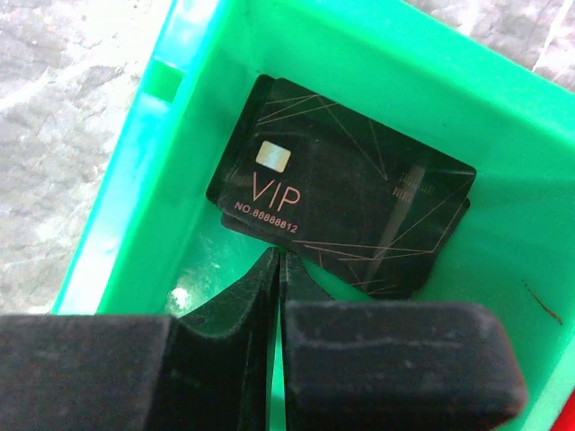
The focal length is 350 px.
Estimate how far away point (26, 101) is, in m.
0.141
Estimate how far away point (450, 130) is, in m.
0.104
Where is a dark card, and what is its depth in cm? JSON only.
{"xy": [320, 181], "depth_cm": 13.4}
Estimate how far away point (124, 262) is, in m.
0.076
